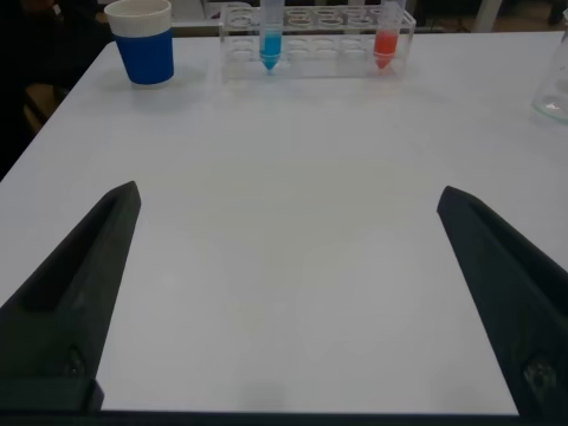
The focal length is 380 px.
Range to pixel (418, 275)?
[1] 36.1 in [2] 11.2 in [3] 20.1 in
[2]
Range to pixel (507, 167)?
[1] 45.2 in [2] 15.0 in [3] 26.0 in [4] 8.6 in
[2]
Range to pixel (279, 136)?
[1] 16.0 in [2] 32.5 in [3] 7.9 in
[1]
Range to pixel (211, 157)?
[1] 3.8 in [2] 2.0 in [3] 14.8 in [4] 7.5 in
[3]
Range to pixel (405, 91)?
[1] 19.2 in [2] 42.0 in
[1]
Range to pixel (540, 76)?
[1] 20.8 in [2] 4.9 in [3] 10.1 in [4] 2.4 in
[1]
